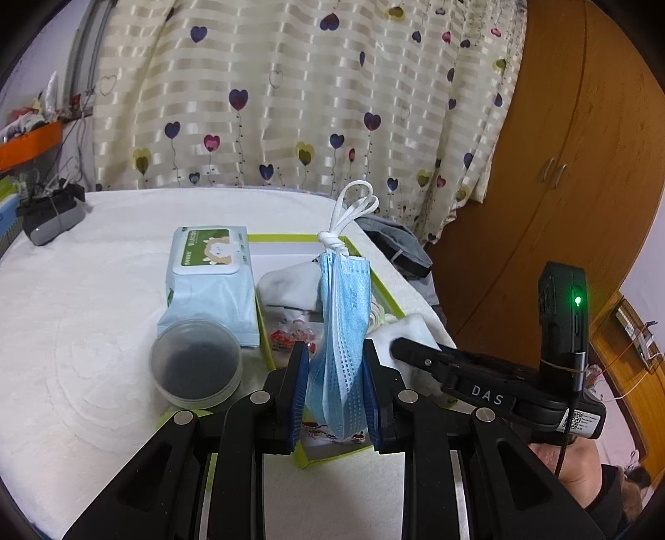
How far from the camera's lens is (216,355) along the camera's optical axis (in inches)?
6.41

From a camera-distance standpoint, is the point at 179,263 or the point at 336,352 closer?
the point at 336,352

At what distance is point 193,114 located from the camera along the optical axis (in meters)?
0.485

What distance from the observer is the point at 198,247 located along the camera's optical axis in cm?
22.7

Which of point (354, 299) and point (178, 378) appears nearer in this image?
point (354, 299)

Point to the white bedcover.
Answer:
(83, 312)

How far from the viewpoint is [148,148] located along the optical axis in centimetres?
46.2

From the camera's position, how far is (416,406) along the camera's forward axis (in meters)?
0.072

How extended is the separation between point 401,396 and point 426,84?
92.8cm

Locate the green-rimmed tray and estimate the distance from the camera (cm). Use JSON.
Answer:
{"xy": [383, 293], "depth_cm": 31.2}

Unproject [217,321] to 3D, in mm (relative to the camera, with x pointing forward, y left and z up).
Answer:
(201, 97, -34)

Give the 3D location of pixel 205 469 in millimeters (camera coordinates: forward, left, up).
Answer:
(56, 39, -58)

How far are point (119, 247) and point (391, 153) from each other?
2.699 feet

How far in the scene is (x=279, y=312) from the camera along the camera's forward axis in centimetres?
24.5

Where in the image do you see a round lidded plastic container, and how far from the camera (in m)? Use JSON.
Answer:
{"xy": [195, 370], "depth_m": 0.150}

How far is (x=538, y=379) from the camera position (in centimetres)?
11.8

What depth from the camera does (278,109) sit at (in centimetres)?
55.7

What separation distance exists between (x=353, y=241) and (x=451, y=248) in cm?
74.3

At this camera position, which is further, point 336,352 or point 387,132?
point 387,132

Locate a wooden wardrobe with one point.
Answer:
[561, 166]

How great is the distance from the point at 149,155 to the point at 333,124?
1.711ft
